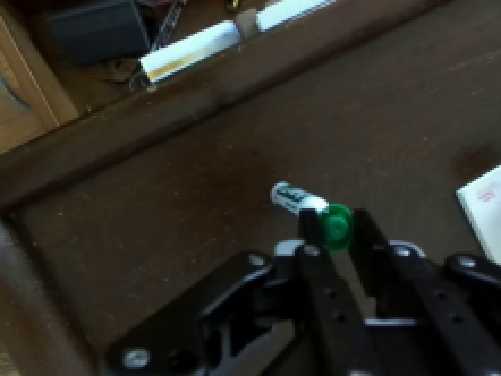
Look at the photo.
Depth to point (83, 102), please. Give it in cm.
37.3

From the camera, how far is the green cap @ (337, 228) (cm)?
16.0

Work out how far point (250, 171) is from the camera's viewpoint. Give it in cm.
28.7

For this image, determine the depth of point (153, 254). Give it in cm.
28.3

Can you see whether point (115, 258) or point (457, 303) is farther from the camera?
point (115, 258)

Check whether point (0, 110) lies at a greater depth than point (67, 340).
yes

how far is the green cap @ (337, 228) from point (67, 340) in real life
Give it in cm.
21.6

